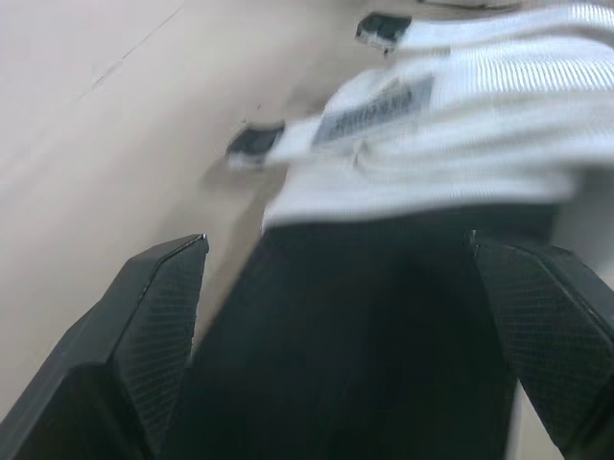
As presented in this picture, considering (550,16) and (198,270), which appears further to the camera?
(550,16)

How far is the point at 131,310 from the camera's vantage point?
0.203ft

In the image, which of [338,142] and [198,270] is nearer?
[198,270]

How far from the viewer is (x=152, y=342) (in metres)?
0.065

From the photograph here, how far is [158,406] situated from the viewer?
0.214 ft

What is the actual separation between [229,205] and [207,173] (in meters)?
0.024

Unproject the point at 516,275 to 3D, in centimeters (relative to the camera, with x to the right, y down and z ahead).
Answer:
(4.4, 1.0, 8.0)

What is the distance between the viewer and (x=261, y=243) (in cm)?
12.8

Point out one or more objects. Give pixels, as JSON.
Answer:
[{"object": "black footbed", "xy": [355, 334]}]

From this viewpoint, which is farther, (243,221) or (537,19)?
(243,221)

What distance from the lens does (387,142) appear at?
116 millimetres

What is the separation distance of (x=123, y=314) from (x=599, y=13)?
15.4cm

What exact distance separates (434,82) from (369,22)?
0.193 ft

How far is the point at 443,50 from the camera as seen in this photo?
13.2cm

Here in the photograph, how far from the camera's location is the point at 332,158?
12.3cm

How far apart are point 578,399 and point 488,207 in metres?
0.052

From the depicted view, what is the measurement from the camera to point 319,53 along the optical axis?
0.811 ft

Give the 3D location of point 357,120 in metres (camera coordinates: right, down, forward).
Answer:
(0.016, -0.036, 0.125)
